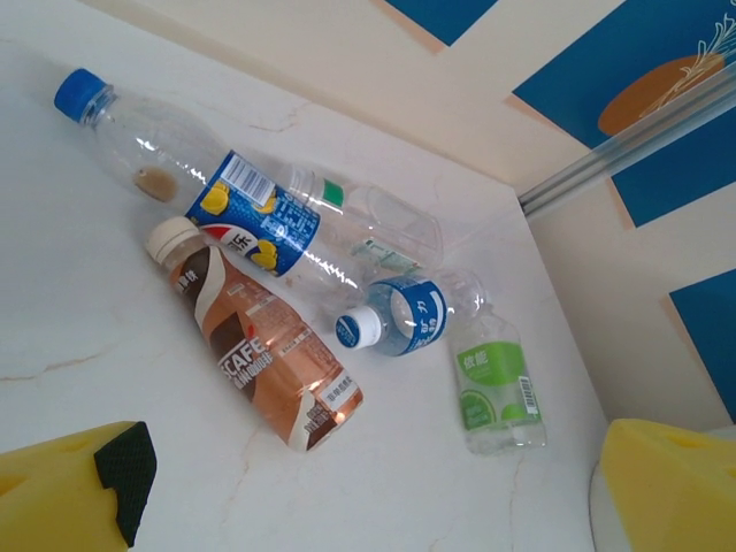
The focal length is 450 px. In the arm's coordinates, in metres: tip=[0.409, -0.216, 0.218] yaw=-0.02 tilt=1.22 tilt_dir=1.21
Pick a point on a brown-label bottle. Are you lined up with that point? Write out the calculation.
Brown-label bottle: at (259, 351)
Going straight down, the gripper lands at: (101, 536)
Error right in the picture ≈ 0.042 m
Error up in the picture ≈ 0.092 m
Picture right, in the arm's axes = (cos(yaw), sin(yaw)) = (cos(-0.02), sin(-0.02)) = (1.000, -0.020)
Picture up, in the arm's axes = (-sin(yaw), cos(yaw)) = (0.020, 1.000)
Move = error right * picture right + error up * picture up = 0.042 * (1.000, -0.020) + 0.092 * (0.020, 1.000) = (0.044, 0.091) m
Target = tip + move = (0.409, -0.216) + (0.044, 0.091) = (0.453, -0.125) m
Length of the move = sqrt(0.044^2 + 0.091^2) = 0.101 m
Lined up (within 0.02 m)? 0.101 >= 0.02, so no
